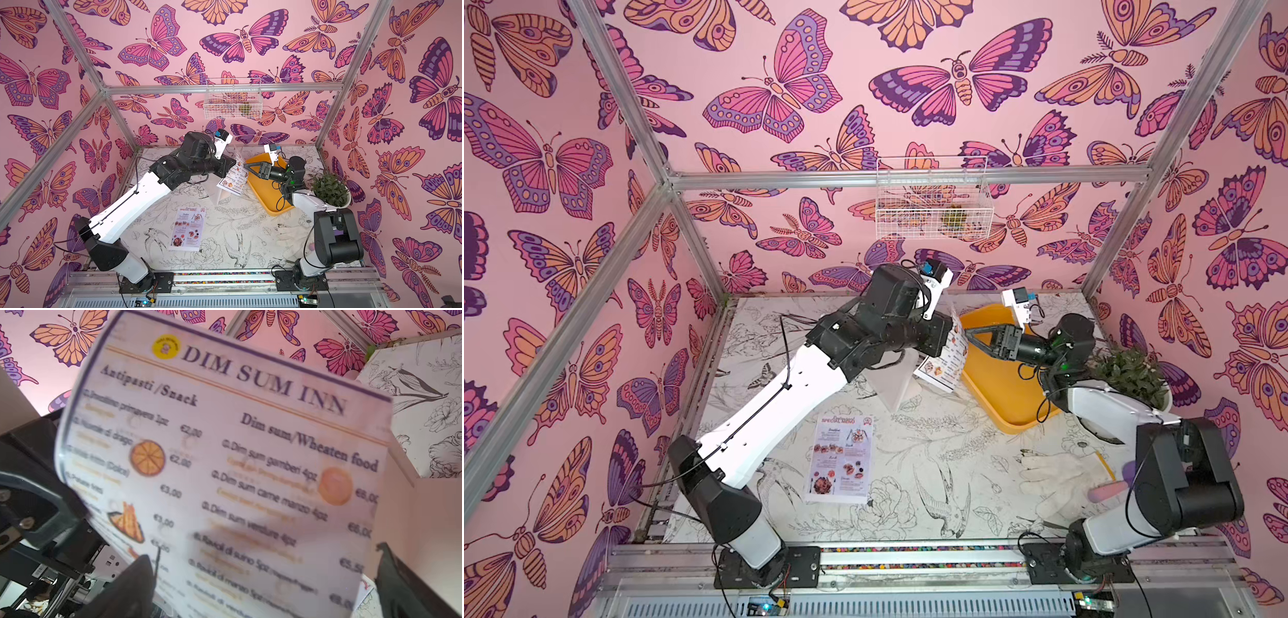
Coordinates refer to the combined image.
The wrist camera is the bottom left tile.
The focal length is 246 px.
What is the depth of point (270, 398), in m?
0.093
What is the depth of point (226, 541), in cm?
9.2
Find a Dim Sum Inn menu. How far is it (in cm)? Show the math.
Position in the image: (230, 479)
Opposite edges: (56, 436), (369, 545)
Apparent size = √((369 − 56)² + (545 − 436)²) = 331 px
Physical size ≈ 13.5 cm
Distance = focal length × physical size / apparent size = 246 × 13.5 / 331 = 10.0 cm
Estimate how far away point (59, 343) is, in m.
0.700
